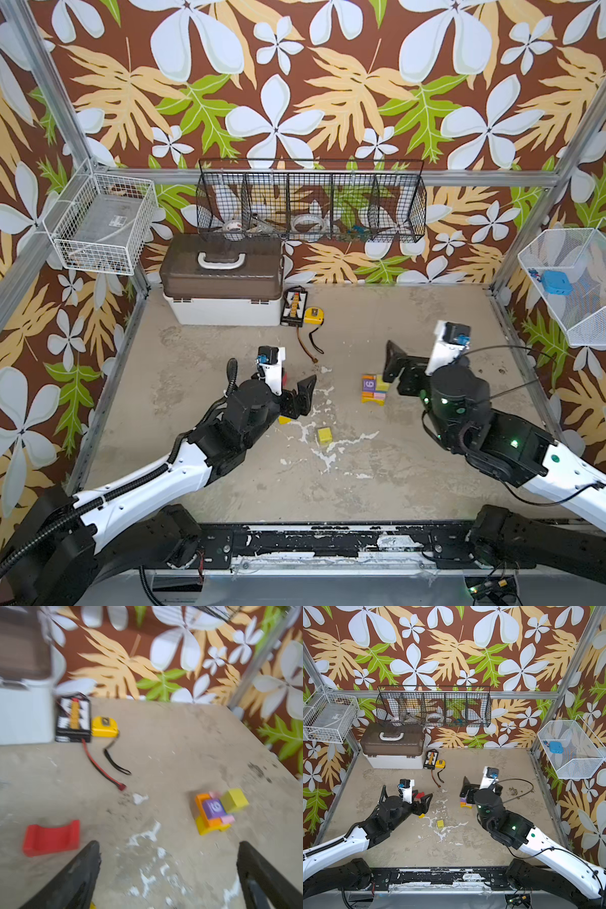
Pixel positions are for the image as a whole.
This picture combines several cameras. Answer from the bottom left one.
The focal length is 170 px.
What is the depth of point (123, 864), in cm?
25.4
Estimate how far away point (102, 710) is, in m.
0.470
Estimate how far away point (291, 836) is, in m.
0.402
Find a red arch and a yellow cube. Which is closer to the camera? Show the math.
Red arch: pixel (50, 838), depth ≈ 23.3 cm
Yellow cube: pixel (234, 800), depth ≈ 28.6 cm
Comparison: 23.3 < 28.6
Closer to the camera: red arch
